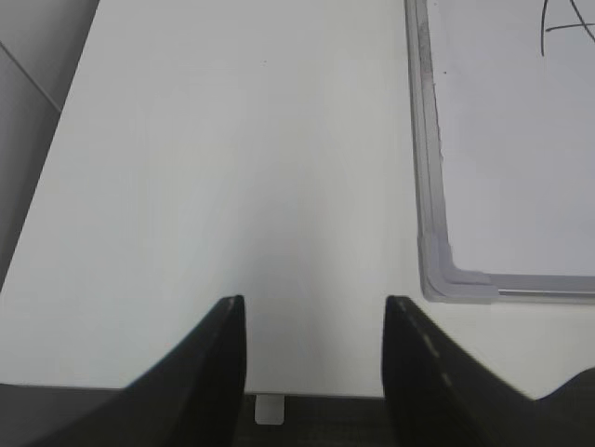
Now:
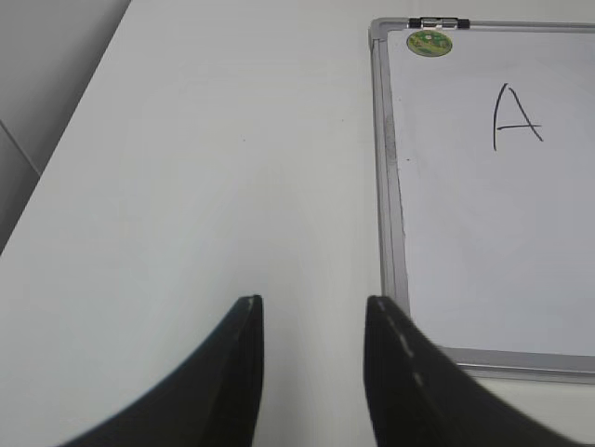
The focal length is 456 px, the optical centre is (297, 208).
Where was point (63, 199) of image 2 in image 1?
[86, 136]
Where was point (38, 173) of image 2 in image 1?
[57, 108]
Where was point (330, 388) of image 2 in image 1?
[367, 315]
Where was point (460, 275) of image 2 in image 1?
[502, 197]
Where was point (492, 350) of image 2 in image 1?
[534, 273]
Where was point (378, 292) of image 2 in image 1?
[414, 219]
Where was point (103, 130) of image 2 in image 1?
[117, 59]
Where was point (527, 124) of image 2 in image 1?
[580, 23]
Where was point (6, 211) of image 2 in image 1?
[31, 150]
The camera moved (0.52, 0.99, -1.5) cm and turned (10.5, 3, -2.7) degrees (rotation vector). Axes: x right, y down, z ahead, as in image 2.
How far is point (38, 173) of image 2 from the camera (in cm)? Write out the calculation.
Match in image 1: (57, 108)
Lens distortion: small
Corrected for the turn = (57, 108) rotated by (-10.5, -3, 2.7) degrees = (35, 180)
Shift in y = 180 - 173 = 7 px, too small to triangulate
Depth ≈ 52.7 cm
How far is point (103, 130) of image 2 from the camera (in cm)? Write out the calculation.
Match in image 1: (117, 59)
Lens distortion: small
Corrected for the turn = (117, 59) rotated by (-10.5, -3, 2.7) degrees = (102, 136)
Shift in y = 136 - 130 = 6 px, too small to triangulate
Depth ≈ 49.4 cm
